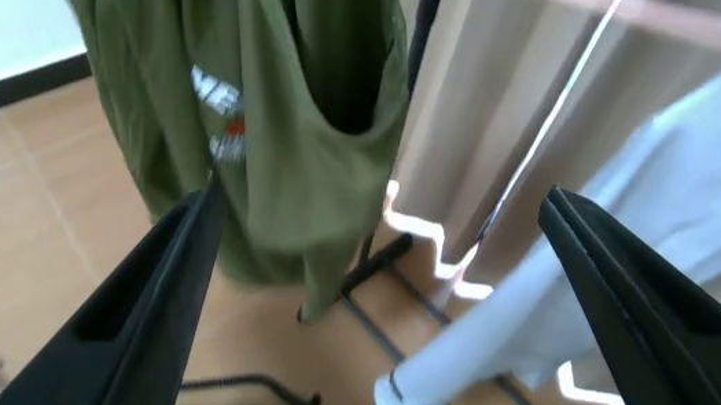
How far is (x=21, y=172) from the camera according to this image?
125.9 cm

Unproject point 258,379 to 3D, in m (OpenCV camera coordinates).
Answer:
(-0.228, 0.400, 0.984)

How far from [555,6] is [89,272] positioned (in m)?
1.160

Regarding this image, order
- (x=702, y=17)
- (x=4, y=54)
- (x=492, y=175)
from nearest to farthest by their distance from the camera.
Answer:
1. (x=702, y=17)
2. (x=492, y=175)
3. (x=4, y=54)

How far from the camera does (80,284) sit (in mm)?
1086

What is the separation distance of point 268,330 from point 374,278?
0.983ft

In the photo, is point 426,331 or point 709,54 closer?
point 709,54

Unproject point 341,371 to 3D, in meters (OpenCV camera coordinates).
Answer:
(-0.044, 0.395, 1.024)

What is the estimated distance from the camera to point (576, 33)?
2.209 feet

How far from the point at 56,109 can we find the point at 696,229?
164.5cm

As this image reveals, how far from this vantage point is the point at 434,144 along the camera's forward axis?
40.80 inches

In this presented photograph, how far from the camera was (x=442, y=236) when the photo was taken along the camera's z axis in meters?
1.233

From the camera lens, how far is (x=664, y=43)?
608mm

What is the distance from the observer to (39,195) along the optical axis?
1.222 m

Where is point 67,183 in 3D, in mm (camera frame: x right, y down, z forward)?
(-831, -54, 1249)

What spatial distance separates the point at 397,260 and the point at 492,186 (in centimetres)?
34.4

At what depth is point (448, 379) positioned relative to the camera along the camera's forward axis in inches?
22.11

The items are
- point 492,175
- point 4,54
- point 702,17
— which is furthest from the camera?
point 4,54

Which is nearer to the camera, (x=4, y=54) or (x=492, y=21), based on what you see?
(x=492, y=21)

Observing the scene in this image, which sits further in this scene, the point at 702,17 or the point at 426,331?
the point at 426,331

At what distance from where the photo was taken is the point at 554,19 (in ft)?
2.214

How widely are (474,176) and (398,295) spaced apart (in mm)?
364

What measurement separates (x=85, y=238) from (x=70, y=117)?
0.463 metres
